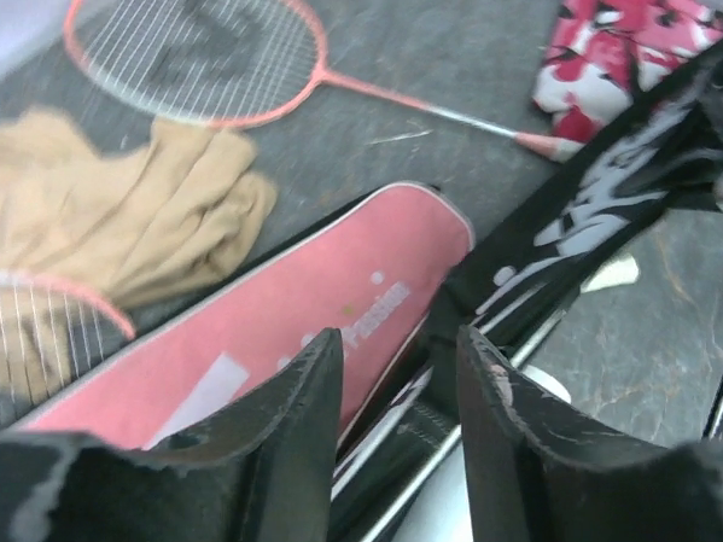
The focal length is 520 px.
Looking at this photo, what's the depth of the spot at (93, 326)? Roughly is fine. ~39 cm
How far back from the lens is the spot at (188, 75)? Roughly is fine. ~51 cm
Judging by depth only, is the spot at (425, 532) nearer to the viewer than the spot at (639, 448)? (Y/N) N
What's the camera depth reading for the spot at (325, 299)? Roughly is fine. ~41 cm
